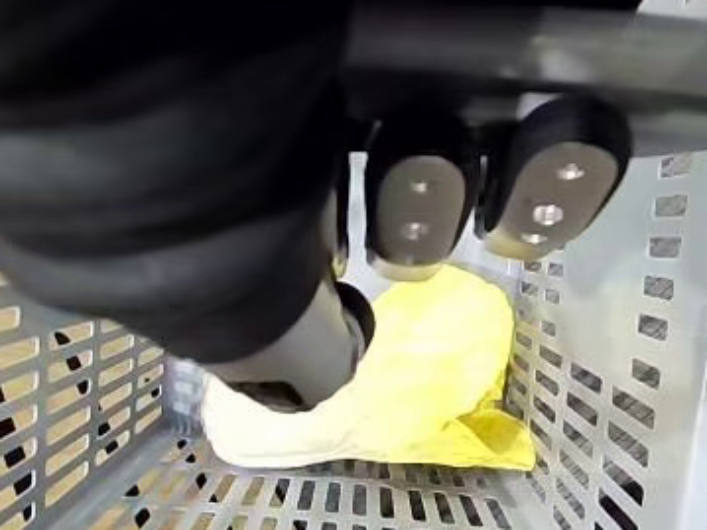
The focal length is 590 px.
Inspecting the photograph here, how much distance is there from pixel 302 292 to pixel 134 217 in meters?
0.027

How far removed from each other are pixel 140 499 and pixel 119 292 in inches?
11.57

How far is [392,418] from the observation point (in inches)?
13.39

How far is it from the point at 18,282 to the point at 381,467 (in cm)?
32.4

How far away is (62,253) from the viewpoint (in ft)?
0.194

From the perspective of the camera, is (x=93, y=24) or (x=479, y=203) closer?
(x=93, y=24)

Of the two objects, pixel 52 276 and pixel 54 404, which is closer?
pixel 52 276

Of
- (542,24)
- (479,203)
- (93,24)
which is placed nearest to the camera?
(93,24)

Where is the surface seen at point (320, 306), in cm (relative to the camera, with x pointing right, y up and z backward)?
(-0.5, -0.6, -8.4)

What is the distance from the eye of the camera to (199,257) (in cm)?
6.0

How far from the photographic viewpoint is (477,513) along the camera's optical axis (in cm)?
32.7

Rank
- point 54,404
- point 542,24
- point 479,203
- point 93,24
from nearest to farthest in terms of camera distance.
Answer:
point 93,24 → point 542,24 → point 479,203 → point 54,404

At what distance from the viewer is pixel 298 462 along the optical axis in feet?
1.113

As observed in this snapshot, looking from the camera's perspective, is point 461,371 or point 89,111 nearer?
point 89,111

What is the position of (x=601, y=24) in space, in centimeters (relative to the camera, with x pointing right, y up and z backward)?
(2.8, 2.7, -7.2)

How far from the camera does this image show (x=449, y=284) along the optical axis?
36.2 cm

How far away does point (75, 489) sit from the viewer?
30.4 cm

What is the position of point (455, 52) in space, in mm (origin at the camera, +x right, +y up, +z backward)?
(12, 25, -72)

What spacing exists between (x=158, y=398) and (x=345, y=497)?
14.4 cm

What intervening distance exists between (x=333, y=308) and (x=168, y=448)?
1.052ft

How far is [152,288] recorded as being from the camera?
0.061 m

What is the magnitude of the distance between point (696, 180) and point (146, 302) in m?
0.213

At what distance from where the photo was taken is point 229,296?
0.214 ft
